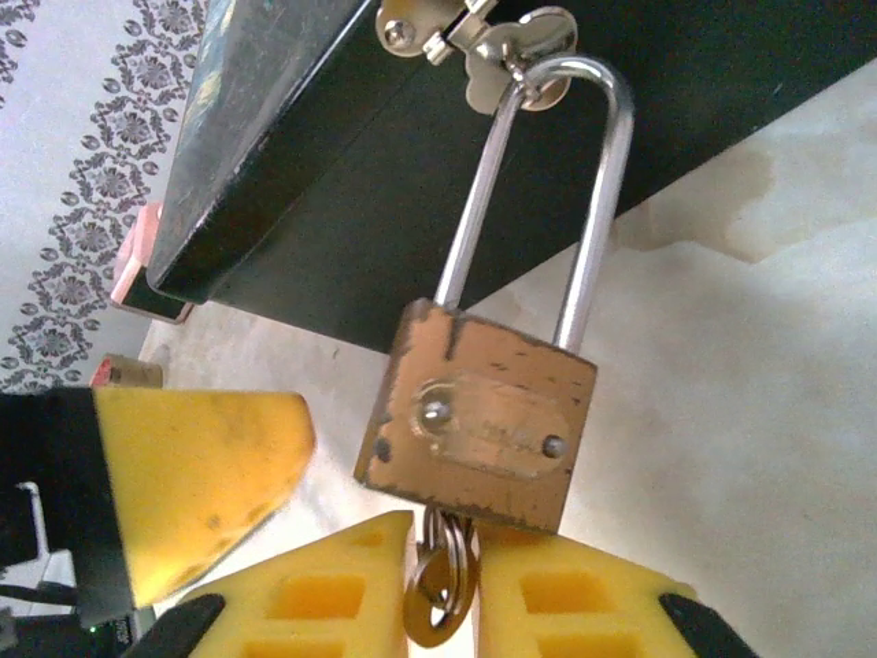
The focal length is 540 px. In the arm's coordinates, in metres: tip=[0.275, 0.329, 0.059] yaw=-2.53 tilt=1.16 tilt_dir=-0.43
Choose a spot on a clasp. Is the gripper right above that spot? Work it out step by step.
Clasp: at (473, 41)
Spot straight below the gripper: (600, 552)
Error right in the picture ≈ 0.033 m (measured in the arm's xy plane; from this camera angle, the point appears left of the landing spot)
Error up in the picture ≈ 0.077 m
Picture right, in the arm's axes = (cos(yaw), sin(yaw)) = (cos(-2.53), sin(-2.53)) = (-0.819, -0.574)
Picture up, in the arm's axes = (-sin(yaw), cos(yaw)) = (0.574, -0.819)
Move = error right · picture right + error up · picture up = 0.033 · (-0.819, -0.574) + 0.077 · (0.574, -0.819) = (0.017, -0.082) m
Goal = tip + move = (0.275, 0.329) + (0.017, -0.082) = (0.292, 0.247) m
Length of the move = √(0.017² + (-0.082)²) = 0.084 m
Lined up (within 0.02 m)? 0.084 ≥ 0.02, so no
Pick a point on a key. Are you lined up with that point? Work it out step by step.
Key: at (439, 592)
Spot straight below the gripper: (600, 552)
Error right in the picture ≈ 0.009 m (measured in the arm's xy plane; from this camera angle, the point appears left of the landing spot)
Error up in the picture ≈ -0.009 m
Picture right, in the arm's axes = (cos(yaw), sin(yaw)) = (cos(-2.53), sin(-2.53)) = (-0.819, -0.574)
Picture up, in the arm's axes = (-sin(yaw), cos(yaw)) = (0.574, -0.819)
Move = error right · picture right + error up · picture up = 0.009 · (-0.819, -0.574) + (-0.009) · (0.574, -0.819) = (-0.013, 0.002) m
Goal = tip + move = (0.275, 0.329) + (-0.013, 0.002) = (0.262, 0.331) m
Length of the move = √((-0.013)² + 0.002²) = 0.013 m
Lined up (within 0.02 m)? 0.013 < 0.02, so yes
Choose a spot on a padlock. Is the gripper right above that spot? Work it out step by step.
Padlock: at (480, 425)
Spot straight below the gripper: (600, 552)
Error right in the picture ≈ 0.025 m (measured in the arm's xy plane; from this camera angle, the point appears left of the landing spot)
Error up in the picture ≈ 0.012 m
Picture right, in the arm's axes = (cos(yaw), sin(yaw)) = (cos(-2.53), sin(-2.53)) = (-0.819, -0.574)
Picture up, in the arm's axes = (-sin(yaw), cos(yaw)) = (0.574, -0.819)
Move = error right · picture right + error up · picture up = 0.025 · (-0.819, -0.574) + 0.012 · (0.574, -0.819) = (-0.014, -0.024) m
Goal = tip + move = (0.275, 0.329) + (-0.014, -0.024) = (0.261, 0.305) m
Length of the move = √((-0.014)² + (-0.024)²) = 0.028 m
Lined up (within 0.02 m)? 0.028 ≥ 0.02, so no
